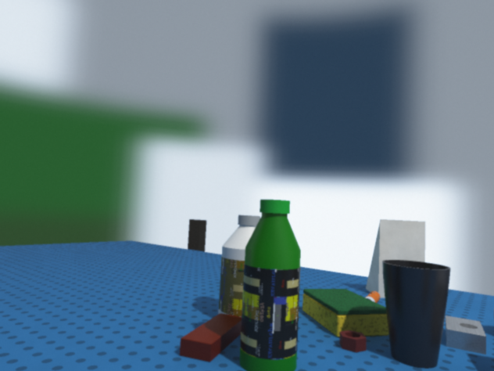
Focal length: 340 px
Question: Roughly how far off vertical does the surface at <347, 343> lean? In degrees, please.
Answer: 0

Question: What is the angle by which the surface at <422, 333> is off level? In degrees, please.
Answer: 83

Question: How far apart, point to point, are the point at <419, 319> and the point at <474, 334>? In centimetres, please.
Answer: 10.7

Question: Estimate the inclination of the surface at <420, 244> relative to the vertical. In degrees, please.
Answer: 0

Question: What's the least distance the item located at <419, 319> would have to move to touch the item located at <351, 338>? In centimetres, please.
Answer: 2.3

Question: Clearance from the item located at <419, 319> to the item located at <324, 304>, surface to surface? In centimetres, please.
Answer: 3.6

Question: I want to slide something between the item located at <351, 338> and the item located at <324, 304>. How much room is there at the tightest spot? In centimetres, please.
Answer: 1.3

